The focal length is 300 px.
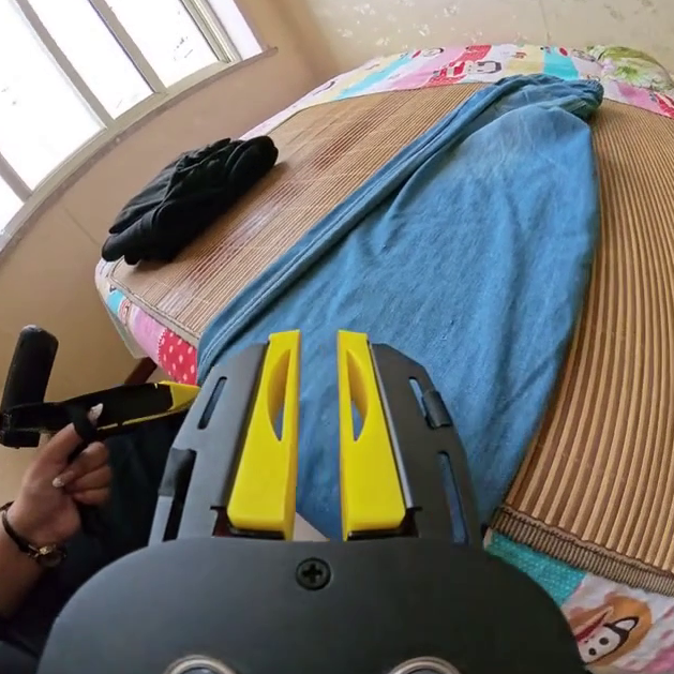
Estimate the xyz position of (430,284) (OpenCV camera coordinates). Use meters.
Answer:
(0.062, -0.035, 0.193)

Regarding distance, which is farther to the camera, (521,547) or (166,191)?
(166,191)

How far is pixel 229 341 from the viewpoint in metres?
0.224

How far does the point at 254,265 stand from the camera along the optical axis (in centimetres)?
29.7

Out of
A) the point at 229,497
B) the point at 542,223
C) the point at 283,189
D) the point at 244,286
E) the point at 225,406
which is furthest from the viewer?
the point at 283,189

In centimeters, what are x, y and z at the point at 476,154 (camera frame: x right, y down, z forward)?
(15.3, -19.6, 27.4)

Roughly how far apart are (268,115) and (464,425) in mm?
1438

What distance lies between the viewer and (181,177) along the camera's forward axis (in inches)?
14.14

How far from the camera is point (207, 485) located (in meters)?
0.061

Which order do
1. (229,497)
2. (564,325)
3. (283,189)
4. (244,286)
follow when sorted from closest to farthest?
(229,497), (564,325), (244,286), (283,189)

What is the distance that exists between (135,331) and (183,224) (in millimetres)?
163

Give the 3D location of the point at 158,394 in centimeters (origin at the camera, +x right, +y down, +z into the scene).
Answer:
(-13.1, 4.2, 19.4)

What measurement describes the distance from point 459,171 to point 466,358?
8.54 inches

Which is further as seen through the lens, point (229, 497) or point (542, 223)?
point (542, 223)

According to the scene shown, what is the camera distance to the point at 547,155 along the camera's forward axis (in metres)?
0.229

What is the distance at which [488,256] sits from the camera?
0.624 feet

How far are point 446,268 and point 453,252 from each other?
0.018 meters

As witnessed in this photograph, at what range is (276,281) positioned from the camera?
240 millimetres

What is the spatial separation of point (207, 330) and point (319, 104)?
77.2 centimetres

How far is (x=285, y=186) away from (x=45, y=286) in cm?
95.0

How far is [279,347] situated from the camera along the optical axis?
10.6cm

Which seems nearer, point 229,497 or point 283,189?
point 229,497

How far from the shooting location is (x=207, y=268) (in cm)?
33.4
